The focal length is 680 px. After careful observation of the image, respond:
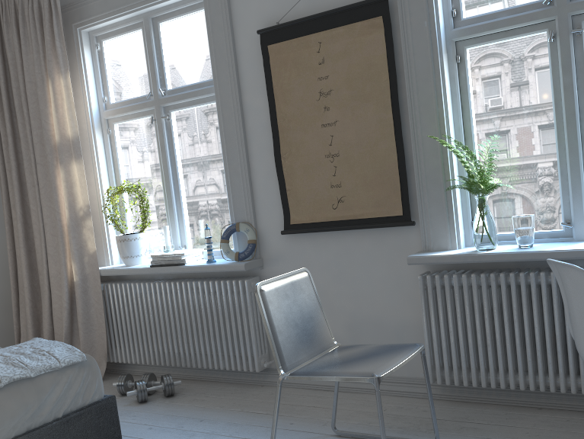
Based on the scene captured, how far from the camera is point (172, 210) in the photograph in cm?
436

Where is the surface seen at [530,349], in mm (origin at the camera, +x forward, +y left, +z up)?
(3066, -1070, -584)

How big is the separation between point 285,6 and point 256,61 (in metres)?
0.34

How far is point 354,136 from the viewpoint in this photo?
3517mm

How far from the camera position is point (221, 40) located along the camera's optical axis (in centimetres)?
391

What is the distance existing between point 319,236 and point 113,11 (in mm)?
2010

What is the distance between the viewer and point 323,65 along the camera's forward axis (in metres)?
3.56

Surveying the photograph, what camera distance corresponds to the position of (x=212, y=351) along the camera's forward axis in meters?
4.03

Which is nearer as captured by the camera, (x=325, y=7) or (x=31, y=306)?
(x=325, y=7)

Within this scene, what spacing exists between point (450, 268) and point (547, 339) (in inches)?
22.4

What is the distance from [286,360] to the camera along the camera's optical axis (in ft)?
8.63

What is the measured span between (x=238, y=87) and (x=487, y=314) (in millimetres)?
1852

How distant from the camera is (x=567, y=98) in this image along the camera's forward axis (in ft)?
10.1

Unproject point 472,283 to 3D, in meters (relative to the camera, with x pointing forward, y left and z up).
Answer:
(3.17, -0.84, -0.30)

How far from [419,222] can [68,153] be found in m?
2.35

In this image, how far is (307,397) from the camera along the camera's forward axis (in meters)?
3.67

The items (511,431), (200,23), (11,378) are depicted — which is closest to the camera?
(11,378)

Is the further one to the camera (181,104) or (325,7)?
(181,104)

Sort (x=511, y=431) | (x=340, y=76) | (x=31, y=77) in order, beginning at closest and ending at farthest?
(x=511, y=431), (x=340, y=76), (x=31, y=77)

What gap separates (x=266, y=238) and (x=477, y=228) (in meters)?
1.26

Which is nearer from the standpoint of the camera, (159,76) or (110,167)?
(159,76)

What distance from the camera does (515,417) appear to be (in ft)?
10.1

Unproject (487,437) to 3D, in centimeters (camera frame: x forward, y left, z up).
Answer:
(288, -83, -93)
